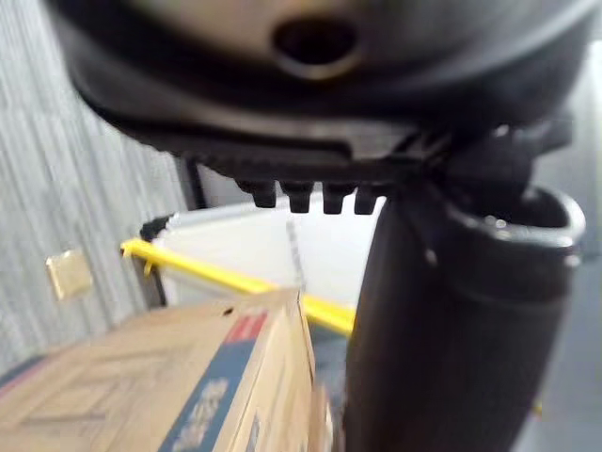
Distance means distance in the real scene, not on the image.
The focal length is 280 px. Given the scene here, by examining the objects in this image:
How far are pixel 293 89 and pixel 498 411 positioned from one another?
2.87 inches

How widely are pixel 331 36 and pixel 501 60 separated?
0.025 m

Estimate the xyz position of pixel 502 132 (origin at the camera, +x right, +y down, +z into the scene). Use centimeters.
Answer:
(3.5, -2.0, 5.2)

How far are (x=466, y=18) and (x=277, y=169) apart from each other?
0.044 meters

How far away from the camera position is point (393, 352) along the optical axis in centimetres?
6.7

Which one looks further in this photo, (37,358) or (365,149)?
(37,358)

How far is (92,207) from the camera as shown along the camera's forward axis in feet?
2.912

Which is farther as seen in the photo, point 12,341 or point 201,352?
point 12,341

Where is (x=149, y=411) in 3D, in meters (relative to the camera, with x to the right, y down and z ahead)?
(-0.224, 0.230, 0.382)

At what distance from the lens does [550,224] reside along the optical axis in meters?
0.052

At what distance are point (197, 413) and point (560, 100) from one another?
1.422 ft

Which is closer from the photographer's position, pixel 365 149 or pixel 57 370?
pixel 365 149

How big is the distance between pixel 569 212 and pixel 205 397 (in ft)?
1.435

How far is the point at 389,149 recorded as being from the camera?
53 mm

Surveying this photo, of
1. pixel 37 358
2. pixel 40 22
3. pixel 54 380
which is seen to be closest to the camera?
pixel 54 380

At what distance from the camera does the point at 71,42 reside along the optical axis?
4.1 cm

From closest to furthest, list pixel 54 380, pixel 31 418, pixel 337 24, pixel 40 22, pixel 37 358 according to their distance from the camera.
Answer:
pixel 337 24 → pixel 31 418 → pixel 54 380 → pixel 37 358 → pixel 40 22

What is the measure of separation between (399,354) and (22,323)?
0.908m

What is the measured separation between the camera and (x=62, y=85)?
83.2 cm

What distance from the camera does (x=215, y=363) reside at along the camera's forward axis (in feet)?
1.499

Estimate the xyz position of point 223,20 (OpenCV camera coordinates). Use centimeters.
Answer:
(-1.2, -3.0, 3.8)

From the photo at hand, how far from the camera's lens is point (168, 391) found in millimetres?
412

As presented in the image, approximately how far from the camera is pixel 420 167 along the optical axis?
59 millimetres
